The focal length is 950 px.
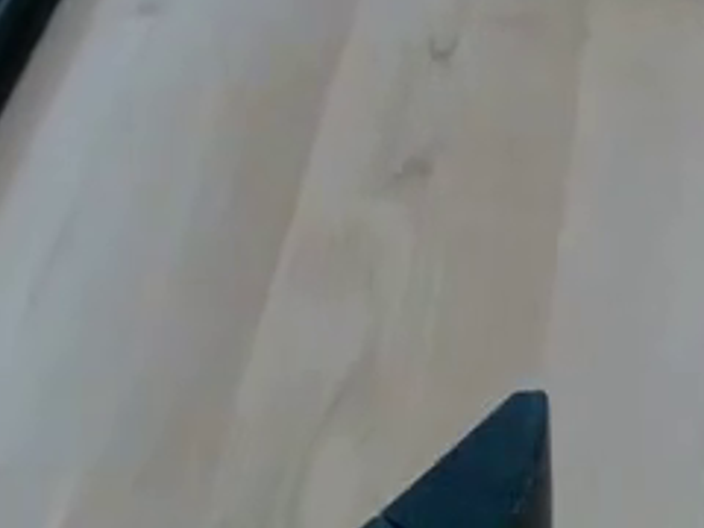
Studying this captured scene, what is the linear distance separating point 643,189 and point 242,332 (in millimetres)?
131

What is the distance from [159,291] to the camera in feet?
1.090

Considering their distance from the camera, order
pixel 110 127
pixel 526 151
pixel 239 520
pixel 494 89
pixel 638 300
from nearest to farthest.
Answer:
pixel 638 300, pixel 239 520, pixel 526 151, pixel 494 89, pixel 110 127

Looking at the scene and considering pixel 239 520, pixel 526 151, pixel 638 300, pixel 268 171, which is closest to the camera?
pixel 638 300

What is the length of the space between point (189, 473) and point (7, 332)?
102 millimetres

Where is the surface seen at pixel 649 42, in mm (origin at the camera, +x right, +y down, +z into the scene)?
(95, -71, 292)

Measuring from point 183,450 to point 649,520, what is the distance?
0.460ft

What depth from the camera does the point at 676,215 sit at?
25.6 centimetres

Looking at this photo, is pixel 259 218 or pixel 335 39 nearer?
pixel 259 218

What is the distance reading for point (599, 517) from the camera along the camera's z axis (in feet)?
0.731

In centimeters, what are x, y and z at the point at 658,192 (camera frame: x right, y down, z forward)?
(8.7, -2.1, 26.2)

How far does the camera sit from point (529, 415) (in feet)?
0.316

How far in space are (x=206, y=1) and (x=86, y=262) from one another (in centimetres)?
12.4

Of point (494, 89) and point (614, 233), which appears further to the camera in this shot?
point (494, 89)

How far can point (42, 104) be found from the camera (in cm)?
42.1

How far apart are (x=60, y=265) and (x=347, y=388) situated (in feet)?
0.441

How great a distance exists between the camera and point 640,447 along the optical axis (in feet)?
0.744

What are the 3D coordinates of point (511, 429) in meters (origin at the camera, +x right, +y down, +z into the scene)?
(0.016, 0.016, 0.093)

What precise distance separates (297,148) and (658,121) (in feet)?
0.416

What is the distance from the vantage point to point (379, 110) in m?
0.331

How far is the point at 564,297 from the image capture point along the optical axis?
25.9 cm

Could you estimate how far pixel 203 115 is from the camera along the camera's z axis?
14.62 inches

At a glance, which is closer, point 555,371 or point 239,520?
point 555,371
